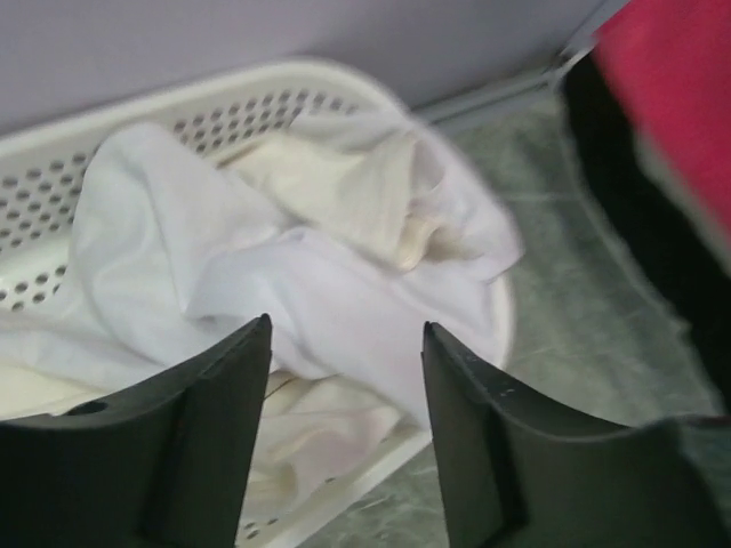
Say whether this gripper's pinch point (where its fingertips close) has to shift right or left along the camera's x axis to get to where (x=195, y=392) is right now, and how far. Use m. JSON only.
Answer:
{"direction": "left", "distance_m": 0.027}

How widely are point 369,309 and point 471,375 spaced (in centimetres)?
15.2

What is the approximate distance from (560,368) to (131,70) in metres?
0.373

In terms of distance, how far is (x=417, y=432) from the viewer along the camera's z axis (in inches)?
9.35

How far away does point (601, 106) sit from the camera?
0.307 meters

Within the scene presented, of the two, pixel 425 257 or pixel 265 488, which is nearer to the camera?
pixel 265 488

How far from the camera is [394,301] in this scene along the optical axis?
9.65 inches

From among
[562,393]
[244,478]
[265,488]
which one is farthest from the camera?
[562,393]

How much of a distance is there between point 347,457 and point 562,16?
17.51 inches

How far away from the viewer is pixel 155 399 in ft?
0.269

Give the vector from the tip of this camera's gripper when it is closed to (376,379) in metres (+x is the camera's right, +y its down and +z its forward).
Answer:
(0.013, 0.040, 0.102)

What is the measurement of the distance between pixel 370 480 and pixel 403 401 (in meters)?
0.047

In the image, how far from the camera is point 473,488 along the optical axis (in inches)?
3.19

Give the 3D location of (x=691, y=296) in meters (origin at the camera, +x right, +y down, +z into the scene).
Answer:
(0.230, 0.014, 0.310)

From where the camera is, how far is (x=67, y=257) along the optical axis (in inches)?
10.78

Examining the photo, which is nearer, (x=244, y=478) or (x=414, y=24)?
(x=244, y=478)

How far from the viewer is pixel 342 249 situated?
25.2 centimetres

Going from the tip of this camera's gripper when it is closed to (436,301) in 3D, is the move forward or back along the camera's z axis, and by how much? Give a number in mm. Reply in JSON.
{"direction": "forward", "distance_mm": 91}

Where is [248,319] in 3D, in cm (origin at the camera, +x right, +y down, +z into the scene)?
(-6.0, 2.2, 23.3)

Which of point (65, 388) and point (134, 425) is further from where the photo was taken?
point (65, 388)

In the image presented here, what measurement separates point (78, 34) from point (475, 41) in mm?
308

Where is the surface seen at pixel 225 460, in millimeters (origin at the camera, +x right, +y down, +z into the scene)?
(-32, 43, 104)

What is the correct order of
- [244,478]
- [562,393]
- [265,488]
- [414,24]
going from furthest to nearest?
1. [562,393]
2. [414,24]
3. [265,488]
4. [244,478]

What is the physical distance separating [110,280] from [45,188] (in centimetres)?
6.1

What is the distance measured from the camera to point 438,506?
317 mm

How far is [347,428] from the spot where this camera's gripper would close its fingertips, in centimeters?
11.0

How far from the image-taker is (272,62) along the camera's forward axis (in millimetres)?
280
